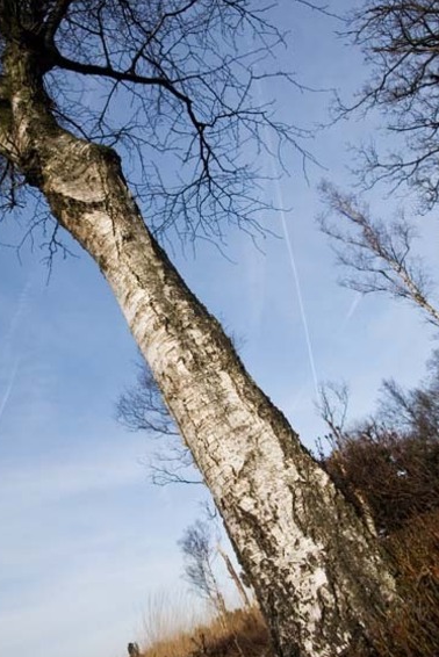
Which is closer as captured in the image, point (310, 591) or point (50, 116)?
point (310, 591)

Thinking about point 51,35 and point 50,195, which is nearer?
point 50,195

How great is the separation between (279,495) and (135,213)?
1569 mm

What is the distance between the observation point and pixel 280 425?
64.5 inches

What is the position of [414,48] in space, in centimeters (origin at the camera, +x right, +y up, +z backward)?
(318, 459, -733)

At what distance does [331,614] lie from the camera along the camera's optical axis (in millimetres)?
1281

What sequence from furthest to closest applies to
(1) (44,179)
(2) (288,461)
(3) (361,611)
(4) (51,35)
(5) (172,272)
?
(4) (51,35) > (1) (44,179) > (5) (172,272) > (2) (288,461) > (3) (361,611)

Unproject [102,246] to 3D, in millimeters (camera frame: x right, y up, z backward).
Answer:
(-583, 405, -2171)

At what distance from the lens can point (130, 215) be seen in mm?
2255

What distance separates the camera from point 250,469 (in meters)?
1.52

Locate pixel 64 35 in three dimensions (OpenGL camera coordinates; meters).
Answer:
(-1.65, 3.11, -4.71)

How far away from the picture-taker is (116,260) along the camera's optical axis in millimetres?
2098

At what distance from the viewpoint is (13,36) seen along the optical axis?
3.48m

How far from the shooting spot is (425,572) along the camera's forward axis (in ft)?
4.75

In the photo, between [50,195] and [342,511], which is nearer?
[342,511]

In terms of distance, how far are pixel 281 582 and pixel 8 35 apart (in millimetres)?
4237

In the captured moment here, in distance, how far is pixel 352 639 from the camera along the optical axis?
1.22m

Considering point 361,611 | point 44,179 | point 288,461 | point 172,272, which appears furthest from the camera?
point 44,179

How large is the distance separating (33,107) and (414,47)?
22.8 ft

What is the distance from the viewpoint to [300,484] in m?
1.49

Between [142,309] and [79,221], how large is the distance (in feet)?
2.33

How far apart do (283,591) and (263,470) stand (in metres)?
0.38

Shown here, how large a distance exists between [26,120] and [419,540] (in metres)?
3.62
